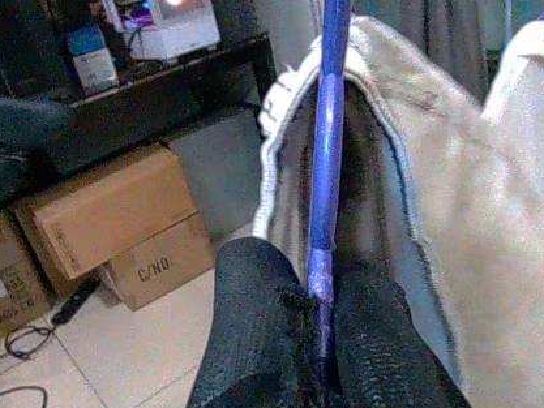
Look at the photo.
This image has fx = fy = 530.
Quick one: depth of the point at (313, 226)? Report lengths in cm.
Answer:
I'd estimate 9.6 cm.
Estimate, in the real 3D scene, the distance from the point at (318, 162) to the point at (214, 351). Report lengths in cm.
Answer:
Roughly 4.4 cm.
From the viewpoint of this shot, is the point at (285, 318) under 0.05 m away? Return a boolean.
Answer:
False
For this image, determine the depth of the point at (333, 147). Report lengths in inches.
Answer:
The depth is 3.8 in.
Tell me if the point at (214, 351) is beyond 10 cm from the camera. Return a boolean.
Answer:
False
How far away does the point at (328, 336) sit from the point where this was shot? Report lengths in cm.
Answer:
Close to 7.4 cm.
